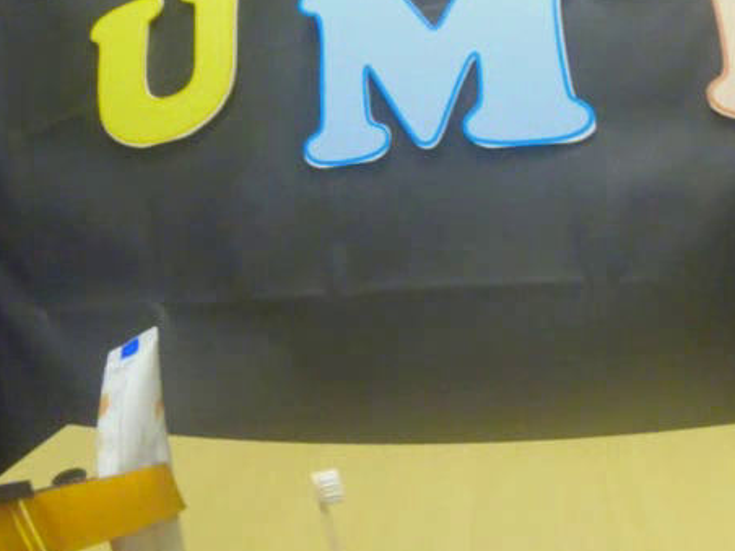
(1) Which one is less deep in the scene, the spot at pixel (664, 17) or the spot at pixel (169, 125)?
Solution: The spot at pixel (664, 17)
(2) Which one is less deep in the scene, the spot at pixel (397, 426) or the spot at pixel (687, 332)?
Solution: The spot at pixel (687, 332)
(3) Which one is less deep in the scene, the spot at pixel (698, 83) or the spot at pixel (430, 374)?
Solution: The spot at pixel (698, 83)
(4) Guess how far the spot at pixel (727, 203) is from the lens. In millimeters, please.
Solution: 501 millimetres
